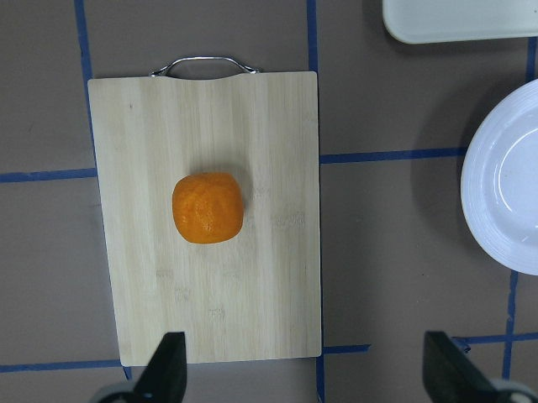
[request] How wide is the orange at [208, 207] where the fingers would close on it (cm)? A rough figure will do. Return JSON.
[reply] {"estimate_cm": 7}
